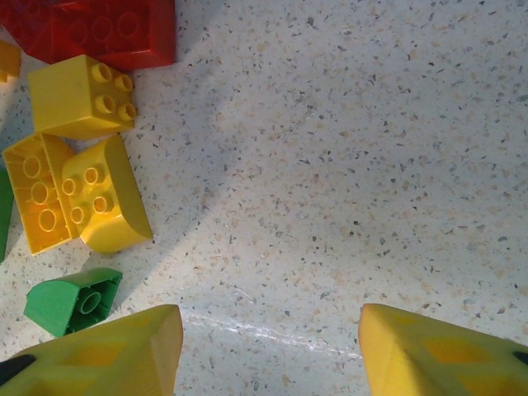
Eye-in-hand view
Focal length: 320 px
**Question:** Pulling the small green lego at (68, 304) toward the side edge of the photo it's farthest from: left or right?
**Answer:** Right

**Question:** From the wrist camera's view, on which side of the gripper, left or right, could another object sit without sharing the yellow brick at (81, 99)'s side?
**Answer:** Right

